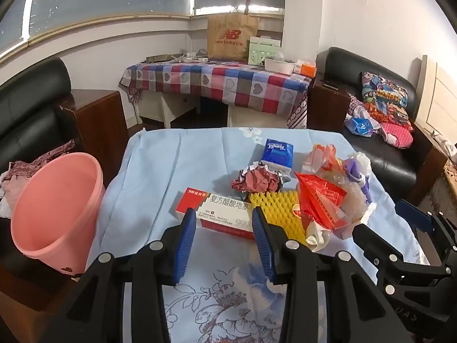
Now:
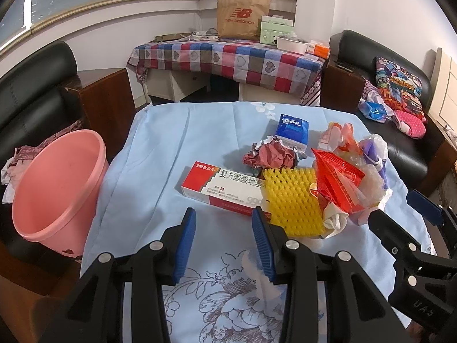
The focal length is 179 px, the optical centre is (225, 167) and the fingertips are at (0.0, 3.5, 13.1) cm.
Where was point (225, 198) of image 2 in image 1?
[215, 221]
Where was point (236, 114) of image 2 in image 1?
[225, 140]
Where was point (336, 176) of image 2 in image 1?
[317, 197]
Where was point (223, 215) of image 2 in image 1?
[214, 236]
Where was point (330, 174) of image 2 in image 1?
[312, 195]
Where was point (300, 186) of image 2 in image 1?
[283, 208]
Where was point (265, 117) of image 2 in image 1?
[252, 142]
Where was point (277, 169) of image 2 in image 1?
[263, 193]
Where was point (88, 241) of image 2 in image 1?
[89, 260]
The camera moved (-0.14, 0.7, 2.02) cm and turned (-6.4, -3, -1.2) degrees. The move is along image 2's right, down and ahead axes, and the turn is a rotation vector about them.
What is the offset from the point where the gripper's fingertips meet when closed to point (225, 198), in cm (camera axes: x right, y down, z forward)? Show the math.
Same point in image 1: (215, 221)
Lens distortion: small
Without the rotation = (215, 221) rotated by (6.4, 3, 1.2) degrees = (224, 200)
Parallax in y = 200 - 198 = 2 px, too small to triangulate
Depth by eye ~ 18.6 cm
Right of the camera = (x - centre x) * depth / focal length = (225 - 225) * 18.6 / 179 = 0.0 cm
Down from the camera = (y - centre y) * depth / focal length = (198 - 167) * 18.6 / 179 = 3.2 cm
From the fingertips = (right, down, depth) - fingertips = (0.0, 3.2, 18.6) - (0.0, 3.5, 13.1) = (0.0, -0.3, 5.5) cm
If I closed now, would that point be between the fingertips? no
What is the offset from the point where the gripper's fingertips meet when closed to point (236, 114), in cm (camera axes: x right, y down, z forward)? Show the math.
Same point in image 1: (225, 140)
Lens distortion: small
Without the rotation = (225, 140) rotated by (6.4, 3, 1.2) degrees = (235, 119)
Parallax in y = 119 - 114 = 5 px, too small to triangulate
Depth by eye ~ 32.9 cm
Right of the camera ~ 2.2 cm
Down from the camera ~ -10.1 cm
From the fingertips = (right, down, depth) - fingertips = (2.2, -10.1, 32.9) - (0.0, 3.5, 13.1) = (2.2, -13.6, 19.8) cm
If I closed now, would that point be between the fingertips? no
